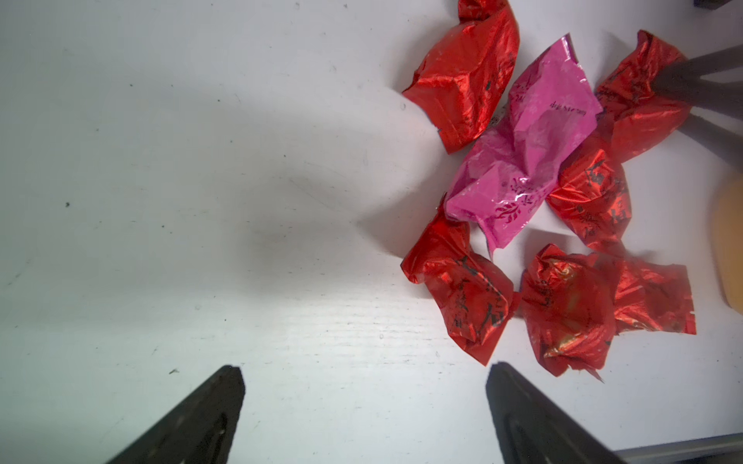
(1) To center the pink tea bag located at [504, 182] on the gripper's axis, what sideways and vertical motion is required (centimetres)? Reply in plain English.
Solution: The sideways and vertical offset from the gripper's axis to the pink tea bag located at [504, 182] is 7.5 centimetres right and 4.5 centimetres up.
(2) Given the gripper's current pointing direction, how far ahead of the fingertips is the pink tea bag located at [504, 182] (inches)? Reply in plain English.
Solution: In the pointing direction, the distance still to close between the jaws and the pink tea bag located at [504, 182] is 3.0 inches.
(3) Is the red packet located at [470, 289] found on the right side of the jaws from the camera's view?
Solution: yes
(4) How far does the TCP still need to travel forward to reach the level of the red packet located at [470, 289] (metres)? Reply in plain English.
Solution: The forward offset of the red packet located at [470, 289] from the gripper's fingertips along the gripper's axis is 0.056 metres.
